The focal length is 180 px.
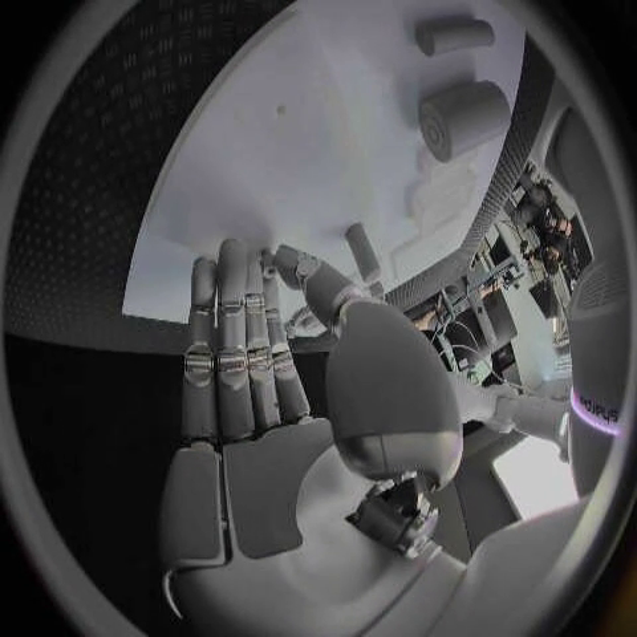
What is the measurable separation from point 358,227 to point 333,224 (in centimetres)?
2.0

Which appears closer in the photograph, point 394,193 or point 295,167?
point 295,167

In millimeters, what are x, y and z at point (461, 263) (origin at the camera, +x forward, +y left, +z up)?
(408, -429, 127)

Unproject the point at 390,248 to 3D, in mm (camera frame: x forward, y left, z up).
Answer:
(209, -98, 70)

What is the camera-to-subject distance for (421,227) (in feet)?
0.610

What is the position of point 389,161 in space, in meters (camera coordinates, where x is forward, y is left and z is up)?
(0.100, -0.053, 0.087)

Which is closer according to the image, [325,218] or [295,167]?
[295,167]

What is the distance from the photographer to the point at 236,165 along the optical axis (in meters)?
0.068

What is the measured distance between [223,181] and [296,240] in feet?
0.212

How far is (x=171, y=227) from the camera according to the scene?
0.078 m

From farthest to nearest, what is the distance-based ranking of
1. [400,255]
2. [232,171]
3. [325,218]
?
[400,255] > [325,218] > [232,171]

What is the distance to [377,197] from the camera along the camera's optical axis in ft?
0.416

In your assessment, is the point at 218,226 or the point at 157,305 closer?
the point at 218,226

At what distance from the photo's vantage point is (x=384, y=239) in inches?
7.30

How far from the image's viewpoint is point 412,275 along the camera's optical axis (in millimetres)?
334

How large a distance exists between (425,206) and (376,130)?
0.108 metres

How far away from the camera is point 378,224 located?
0.529 feet

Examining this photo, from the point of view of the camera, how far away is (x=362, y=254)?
125 millimetres

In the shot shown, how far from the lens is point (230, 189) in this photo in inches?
3.04

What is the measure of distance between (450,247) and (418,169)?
0.244m

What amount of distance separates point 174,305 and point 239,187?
0.130 meters

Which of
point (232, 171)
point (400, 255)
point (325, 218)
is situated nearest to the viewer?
point (232, 171)
